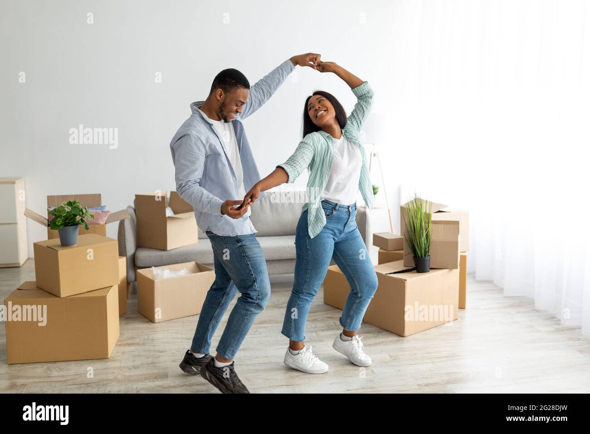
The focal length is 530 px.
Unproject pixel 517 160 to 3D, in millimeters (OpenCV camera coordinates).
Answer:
(1620, -411, 3857)

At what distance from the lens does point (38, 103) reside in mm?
4945

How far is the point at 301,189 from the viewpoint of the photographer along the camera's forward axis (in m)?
4.71

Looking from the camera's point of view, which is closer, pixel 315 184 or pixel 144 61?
pixel 315 184

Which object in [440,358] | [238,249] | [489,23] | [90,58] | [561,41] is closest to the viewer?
[238,249]

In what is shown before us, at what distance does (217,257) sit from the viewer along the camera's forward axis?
225 centimetres

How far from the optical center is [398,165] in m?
5.82

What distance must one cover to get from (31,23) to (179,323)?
3.38m

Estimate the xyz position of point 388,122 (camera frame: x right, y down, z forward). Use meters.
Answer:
(0.89, -0.90, 5.02)

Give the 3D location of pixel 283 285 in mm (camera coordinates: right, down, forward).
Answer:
(-86, 532, 4098)

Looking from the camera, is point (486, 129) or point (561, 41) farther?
point (486, 129)

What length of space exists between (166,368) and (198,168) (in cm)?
113

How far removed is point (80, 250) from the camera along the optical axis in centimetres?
262

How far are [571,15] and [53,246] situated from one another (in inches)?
128

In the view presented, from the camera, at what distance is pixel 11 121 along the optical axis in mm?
4914

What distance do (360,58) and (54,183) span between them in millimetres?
3300

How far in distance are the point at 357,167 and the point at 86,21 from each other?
12.3 feet

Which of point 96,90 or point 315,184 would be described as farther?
point 96,90

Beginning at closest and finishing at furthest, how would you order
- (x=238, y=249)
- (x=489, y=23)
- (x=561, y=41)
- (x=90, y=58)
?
(x=238, y=249)
(x=561, y=41)
(x=489, y=23)
(x=90, y=58)

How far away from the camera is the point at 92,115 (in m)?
5.05

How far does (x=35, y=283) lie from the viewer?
2.82m

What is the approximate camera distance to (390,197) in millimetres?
5844
